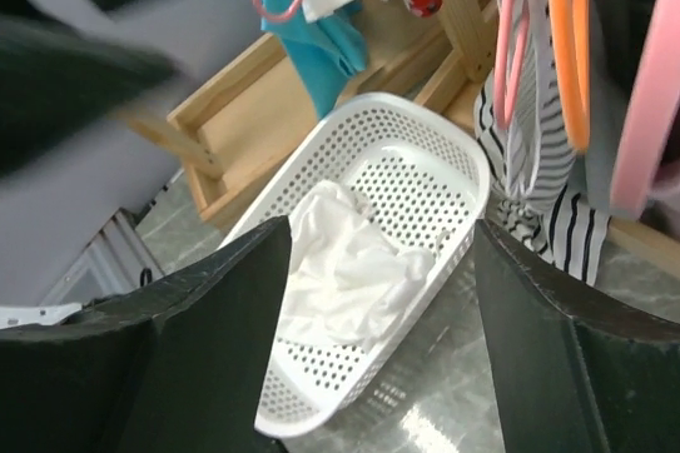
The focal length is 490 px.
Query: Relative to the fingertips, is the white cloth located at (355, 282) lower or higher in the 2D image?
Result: Lower.
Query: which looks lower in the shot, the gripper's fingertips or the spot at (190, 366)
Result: The spot at (190, 366).
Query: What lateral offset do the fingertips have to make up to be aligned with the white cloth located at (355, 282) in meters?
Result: left 0.040
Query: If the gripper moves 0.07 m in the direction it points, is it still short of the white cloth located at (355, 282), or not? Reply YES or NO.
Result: YES.
